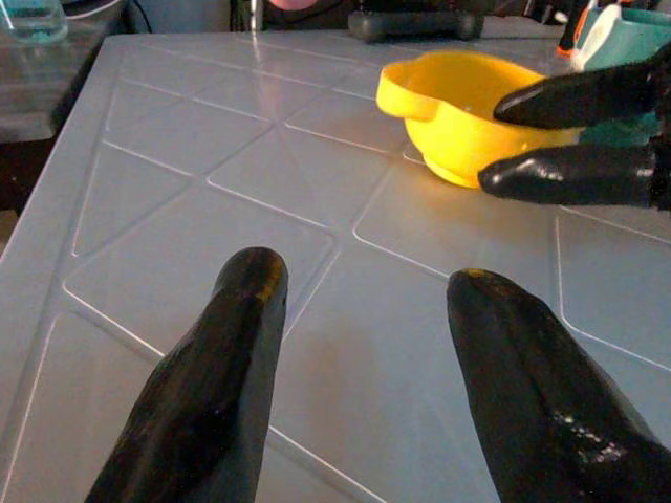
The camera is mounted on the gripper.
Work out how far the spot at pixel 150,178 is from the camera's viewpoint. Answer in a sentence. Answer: I'd estimate 26.0 centimeters.
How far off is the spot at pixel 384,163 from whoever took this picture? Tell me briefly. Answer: Around 28.7 centimeters.
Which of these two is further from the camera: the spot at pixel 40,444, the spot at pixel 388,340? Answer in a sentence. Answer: The spot at pixel 388,340 is farther.
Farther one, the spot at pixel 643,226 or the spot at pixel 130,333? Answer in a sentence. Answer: That would be the spot at pixel 643,226.
